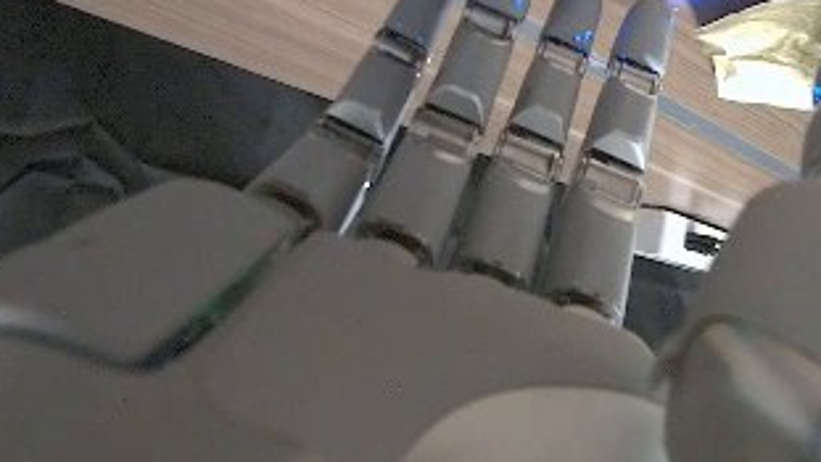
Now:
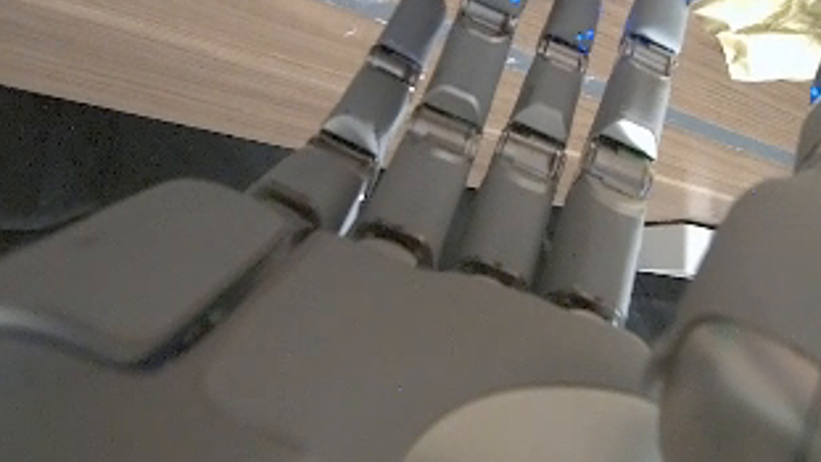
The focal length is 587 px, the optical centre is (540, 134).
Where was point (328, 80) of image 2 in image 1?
[361, 35]
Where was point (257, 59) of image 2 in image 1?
[300, 7]
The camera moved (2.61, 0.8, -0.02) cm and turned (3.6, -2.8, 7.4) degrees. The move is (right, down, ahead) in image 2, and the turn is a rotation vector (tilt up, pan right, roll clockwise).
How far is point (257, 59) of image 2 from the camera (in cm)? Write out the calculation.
Same point in image 1: (300, 7)
Lens distortion: small, but non-square pixels can throw off triangulation
Depth by eye ≈ 22.9 cm
